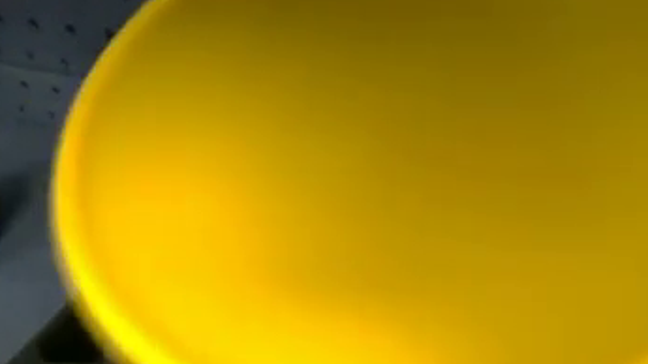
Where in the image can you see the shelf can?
(446, 188)

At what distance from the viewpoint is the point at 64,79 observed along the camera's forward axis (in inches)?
14.53

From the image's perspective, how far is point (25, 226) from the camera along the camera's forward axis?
365 millimetres

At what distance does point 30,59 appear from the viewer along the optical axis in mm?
371

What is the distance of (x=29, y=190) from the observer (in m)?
0.385

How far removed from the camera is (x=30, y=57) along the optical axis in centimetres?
37.0

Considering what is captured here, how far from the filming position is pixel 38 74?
37.9cm

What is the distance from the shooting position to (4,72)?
396mm

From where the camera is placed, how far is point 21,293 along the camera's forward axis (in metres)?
0.334
